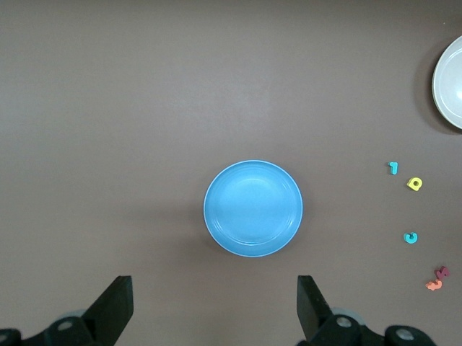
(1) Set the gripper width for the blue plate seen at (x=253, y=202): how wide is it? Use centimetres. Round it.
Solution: approximately 20 cm
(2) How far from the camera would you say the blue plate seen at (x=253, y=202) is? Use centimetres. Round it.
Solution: approximately 57 cm
